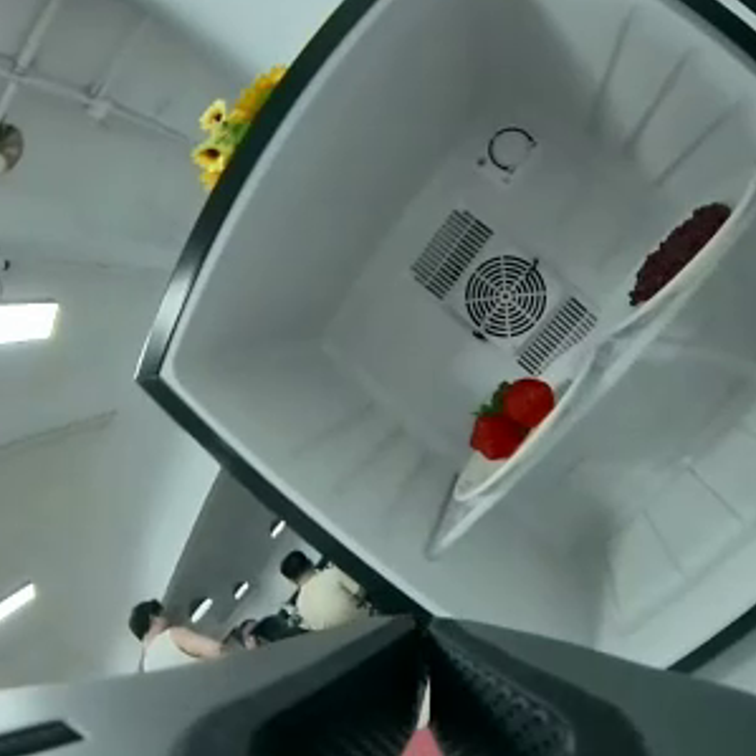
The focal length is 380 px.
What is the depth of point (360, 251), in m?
0.357
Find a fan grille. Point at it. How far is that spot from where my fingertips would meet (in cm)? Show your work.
Where the fingertips would meet: at (405, 616), depth ≈ 10.7 cm
Fan grille: at (512, 292), depth ≈ 36.4 cm
Ahead = object depth - fingertip depth = 36.4 - 10.7 = 25.7 cm
Right of the fingertips ≈ 9.1 cm
Down from the fingertips ≈ -19.9 cm
Straight-line distance = sqrt(ahead^2 + right^2 + down^2) = sqrt(25.7^2 + 9.1^2 + (-19.9)^2) = 33.8 cm
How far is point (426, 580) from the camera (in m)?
0.259
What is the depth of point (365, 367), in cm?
42.8
